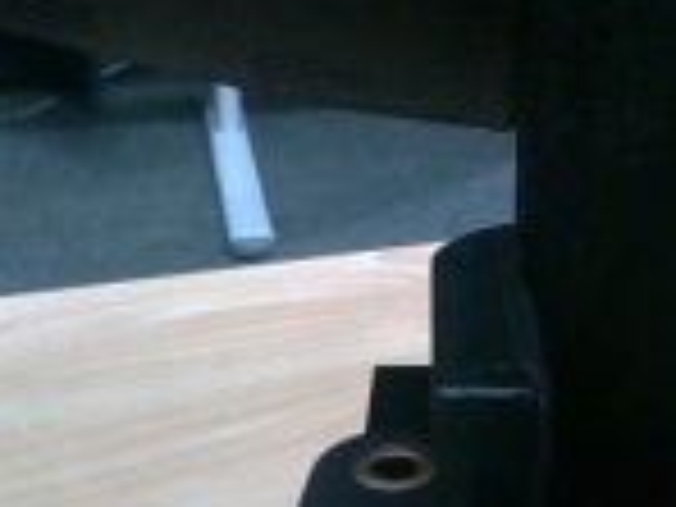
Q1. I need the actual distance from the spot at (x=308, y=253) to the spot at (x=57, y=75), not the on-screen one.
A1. approx 65.1 centimeters

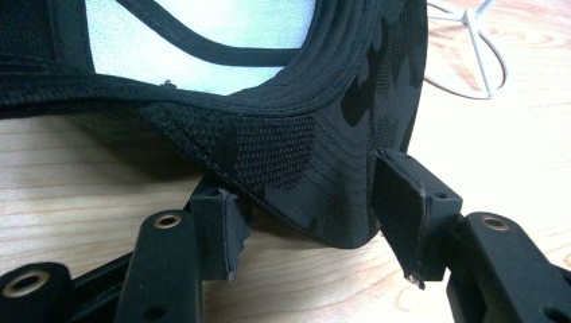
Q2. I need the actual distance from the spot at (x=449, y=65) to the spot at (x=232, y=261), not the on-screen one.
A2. approx 24.7 centimeters

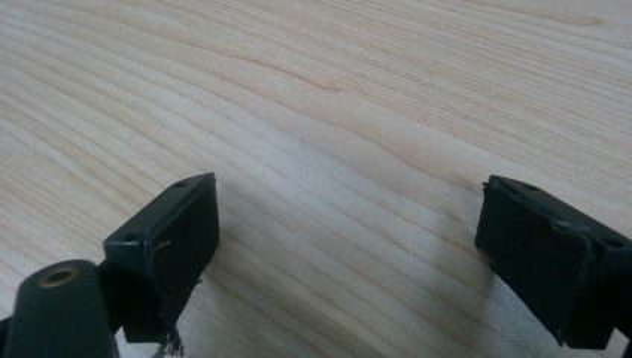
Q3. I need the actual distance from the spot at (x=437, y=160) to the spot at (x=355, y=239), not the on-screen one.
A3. approx 4.3 centimeters

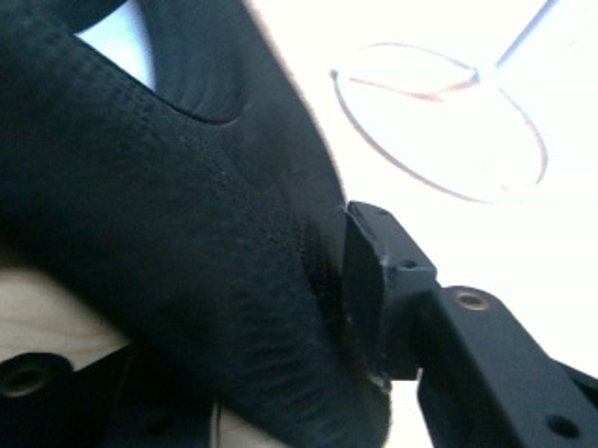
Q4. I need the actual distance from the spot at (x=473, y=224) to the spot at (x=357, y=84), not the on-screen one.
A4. approx 9.8 centimeters

